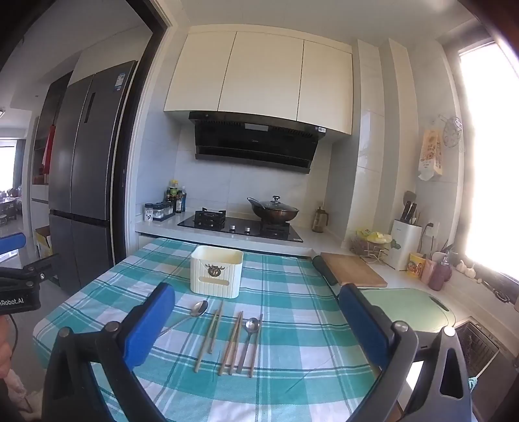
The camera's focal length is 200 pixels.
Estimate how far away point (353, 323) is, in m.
0.092
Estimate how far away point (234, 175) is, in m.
1.549
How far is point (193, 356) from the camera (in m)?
0.347
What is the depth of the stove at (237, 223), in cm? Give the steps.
Real size ≈ 70.8 cm
Endpoints: (192, 216), (296, 232)
Apparent size = √((296 − 192)² + (232 − 216)²) = 105 px
Distance = focal length × real size / apparent size = 200 × 70.8 / 105 = 134.9 cm
